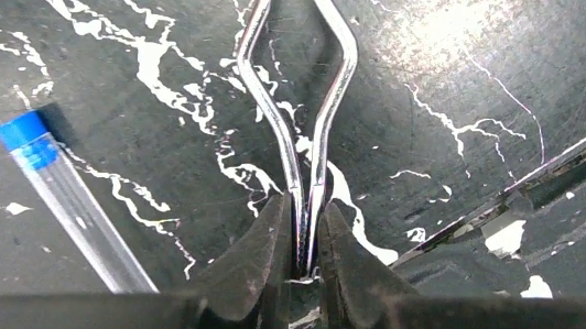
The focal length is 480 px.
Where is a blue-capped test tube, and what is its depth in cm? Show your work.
Pixel: (26, 138)
Edge pixels: (60, 221), (93, 198)
Apparent span = sqrt((93 - 60)**2 + (221 - 198)**2) = 40 px
True span ~ 1.3 cm
Distance from the camera = focal length * true span / apparent span = 480 * 1.3 / 40 = 15.6 cm
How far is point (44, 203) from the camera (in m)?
0.17
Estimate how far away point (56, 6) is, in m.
0.14
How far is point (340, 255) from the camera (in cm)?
9.8
